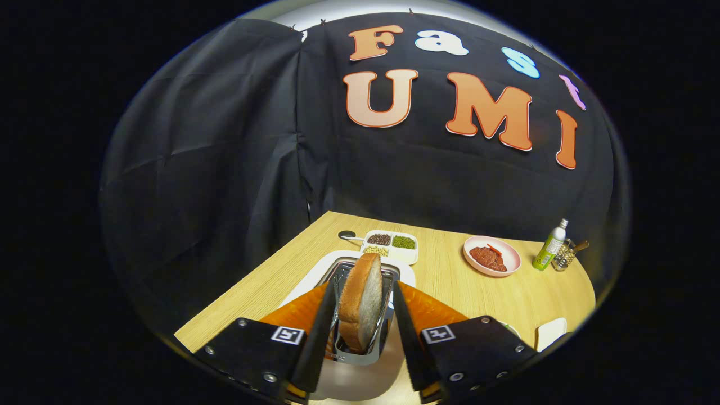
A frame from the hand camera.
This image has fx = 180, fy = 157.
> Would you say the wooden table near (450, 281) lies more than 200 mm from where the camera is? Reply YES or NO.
YES
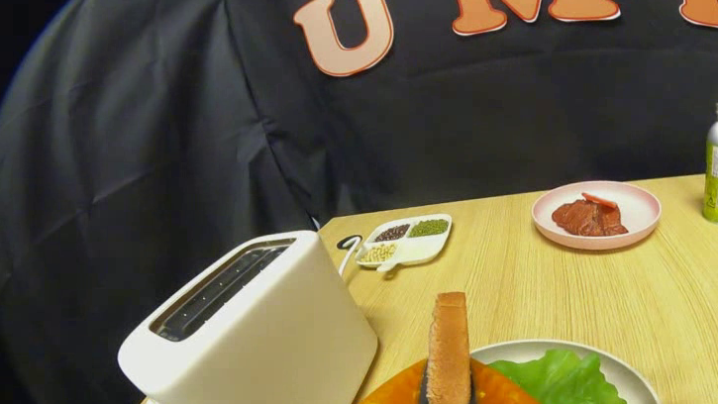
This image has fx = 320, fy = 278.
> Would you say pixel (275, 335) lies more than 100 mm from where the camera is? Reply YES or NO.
YES
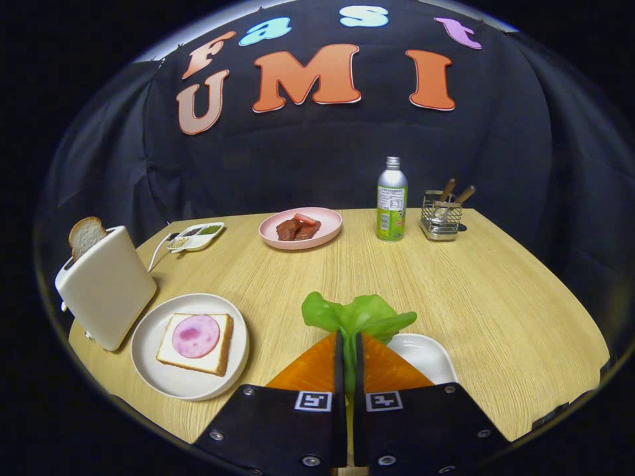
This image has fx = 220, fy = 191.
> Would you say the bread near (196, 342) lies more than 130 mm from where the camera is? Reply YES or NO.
YES
